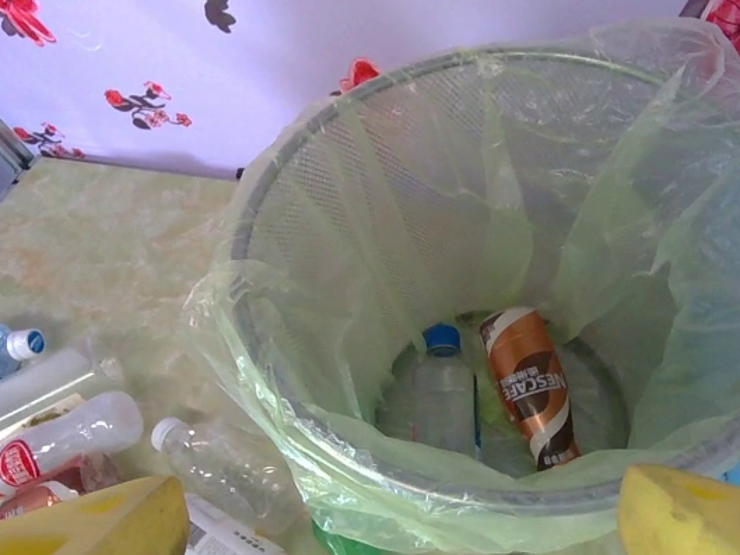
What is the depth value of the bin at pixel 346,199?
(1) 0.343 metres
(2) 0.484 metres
(1) 0.343 metres
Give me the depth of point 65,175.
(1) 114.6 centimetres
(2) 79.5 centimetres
(2) 79.5 centimetres
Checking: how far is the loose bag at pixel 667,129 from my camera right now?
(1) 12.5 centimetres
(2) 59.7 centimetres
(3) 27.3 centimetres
(3) 27.3 centimetres
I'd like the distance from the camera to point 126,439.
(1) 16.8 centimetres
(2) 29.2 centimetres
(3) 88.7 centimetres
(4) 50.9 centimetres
(4) 50.9 centimetres
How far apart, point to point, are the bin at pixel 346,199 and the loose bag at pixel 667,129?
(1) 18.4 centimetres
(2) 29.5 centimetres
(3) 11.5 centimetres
(1) 18.4 centimetres
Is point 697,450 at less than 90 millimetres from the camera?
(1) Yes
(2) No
(2) No
